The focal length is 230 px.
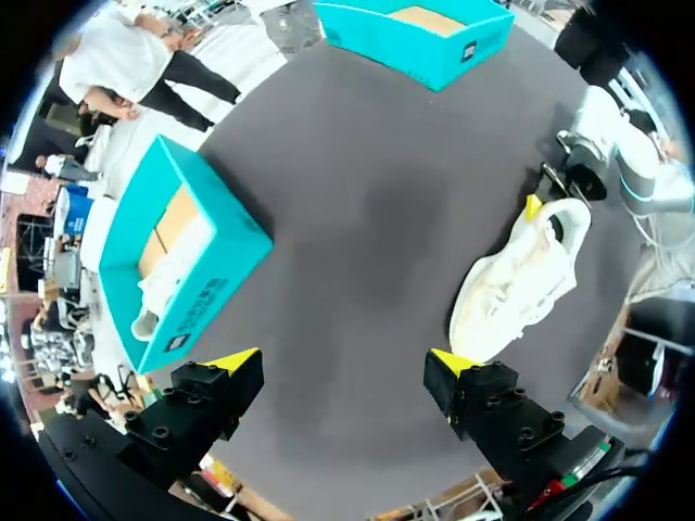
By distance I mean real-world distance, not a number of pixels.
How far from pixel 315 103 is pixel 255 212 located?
0.237 metres

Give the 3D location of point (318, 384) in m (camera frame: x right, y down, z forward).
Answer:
(-0.045, 0.198, 0.344)

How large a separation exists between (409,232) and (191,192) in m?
0.306

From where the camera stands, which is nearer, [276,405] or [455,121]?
[455,121]

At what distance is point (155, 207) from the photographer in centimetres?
37.9

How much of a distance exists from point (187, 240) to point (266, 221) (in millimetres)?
141

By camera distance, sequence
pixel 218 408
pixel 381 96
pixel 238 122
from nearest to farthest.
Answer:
pixel 218 408 → pixel 381 96 → pixel 238 122

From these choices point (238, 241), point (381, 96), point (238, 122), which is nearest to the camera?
point (238, 241)

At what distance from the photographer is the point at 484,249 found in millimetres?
303

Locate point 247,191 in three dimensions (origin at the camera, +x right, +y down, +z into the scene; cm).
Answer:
(-17.8, -13.3, 37.3)

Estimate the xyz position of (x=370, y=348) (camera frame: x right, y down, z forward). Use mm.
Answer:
(38, 126, 331)

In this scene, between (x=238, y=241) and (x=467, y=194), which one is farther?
(x=467, y=194)

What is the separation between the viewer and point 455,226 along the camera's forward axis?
12.27 inches

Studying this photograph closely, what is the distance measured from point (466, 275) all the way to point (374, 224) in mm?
158

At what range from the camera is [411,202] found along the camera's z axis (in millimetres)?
324

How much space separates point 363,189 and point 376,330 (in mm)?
214

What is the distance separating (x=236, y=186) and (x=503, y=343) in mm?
500

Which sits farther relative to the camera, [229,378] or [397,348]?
[397,348]

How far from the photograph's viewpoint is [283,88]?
14.57 inches

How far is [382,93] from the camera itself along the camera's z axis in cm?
33.3

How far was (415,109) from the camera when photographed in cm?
32.3

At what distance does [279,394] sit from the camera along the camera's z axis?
14.05 inches

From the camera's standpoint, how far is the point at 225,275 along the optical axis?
303mm
